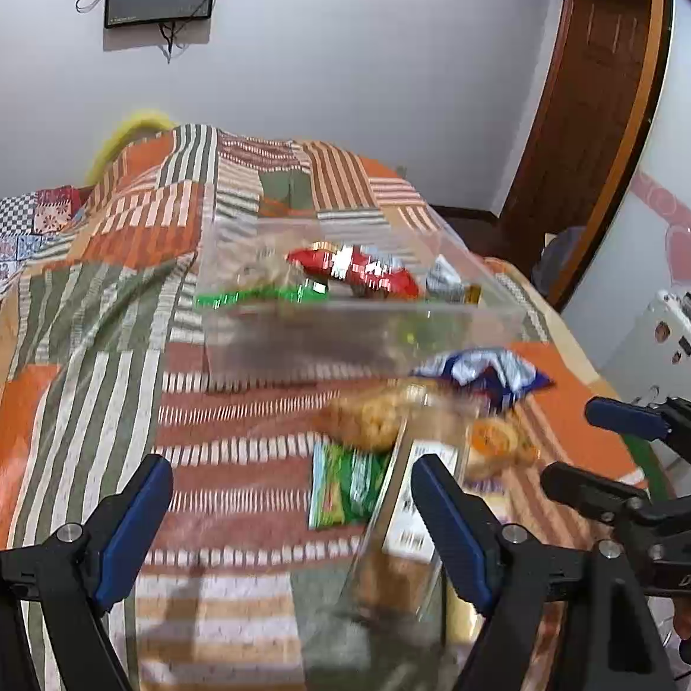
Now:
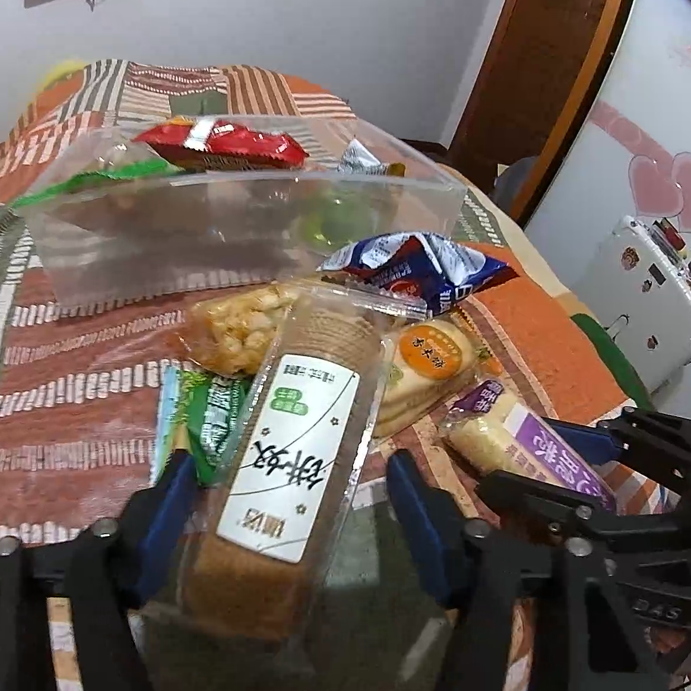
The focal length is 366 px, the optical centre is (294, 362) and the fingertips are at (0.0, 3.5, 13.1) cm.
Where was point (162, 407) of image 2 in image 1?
[315, 470]
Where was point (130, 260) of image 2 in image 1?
[270, 349]
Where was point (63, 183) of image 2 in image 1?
[237, 291]
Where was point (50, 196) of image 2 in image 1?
[228, 301]
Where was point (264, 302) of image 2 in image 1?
[392, 402]
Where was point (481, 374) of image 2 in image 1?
[523, 457]
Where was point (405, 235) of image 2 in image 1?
[482, 354]
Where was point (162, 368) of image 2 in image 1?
[310, 441]
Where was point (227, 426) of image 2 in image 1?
[365, 483]
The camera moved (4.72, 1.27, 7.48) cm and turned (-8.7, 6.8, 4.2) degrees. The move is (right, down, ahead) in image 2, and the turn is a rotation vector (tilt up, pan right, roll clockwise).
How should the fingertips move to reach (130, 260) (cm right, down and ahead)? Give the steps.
Same point in image 1: (270, 349)
Lens distortion: too large to triangulate
Depth by eye ≈ 17.8 cm
Right of the camera ≈ -8.9 cm
Down from the camera ≈ -5.5 cm
From the fingertips = (right, down, depth) − fingertips = (-8.9, -5.5, 17.8) − (0.0, 3.5, 13.1) = (-8.9, -9.0, 4.7) cm
Between the fingers? no
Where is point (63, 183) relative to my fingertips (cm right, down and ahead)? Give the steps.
Same point in image 1: (237, 291)
Lens distortion: too large to triangulate
Depth by eye ≈ 13.3 cm
Right of the camera ≈ -11.0 cm
Down from the camera ≈ -8.5 cm
From the fingertips = (right, down, depth) − fingertips = (-11.0, -8.5, 13.3) − (0.0, 3.5, 13.1) = (-11.0, -12.0, 0.2) cm
Between the fingers? no
